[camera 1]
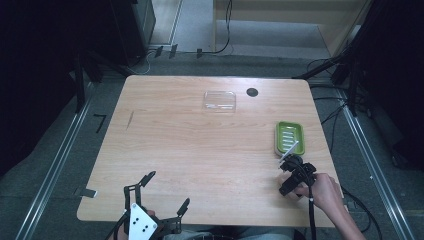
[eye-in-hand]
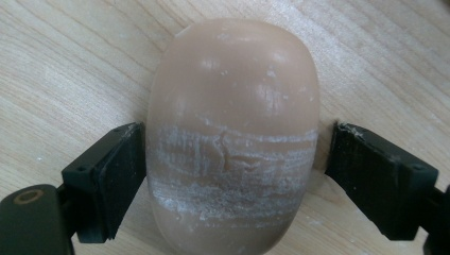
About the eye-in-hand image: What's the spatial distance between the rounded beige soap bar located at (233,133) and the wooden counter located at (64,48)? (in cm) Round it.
~7 cm
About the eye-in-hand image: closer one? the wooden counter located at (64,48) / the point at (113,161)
Going with the point at (113,161).
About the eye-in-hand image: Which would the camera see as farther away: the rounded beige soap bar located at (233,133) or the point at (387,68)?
The point at (387,68), it's more distant.
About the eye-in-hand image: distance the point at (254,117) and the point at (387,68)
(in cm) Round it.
approx 6 cm
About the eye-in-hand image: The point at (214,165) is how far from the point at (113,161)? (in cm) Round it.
approx 3 cm
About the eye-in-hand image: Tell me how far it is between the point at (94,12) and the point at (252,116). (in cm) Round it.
I get 7 cm.
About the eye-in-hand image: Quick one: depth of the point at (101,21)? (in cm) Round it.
8 cm from the camera.
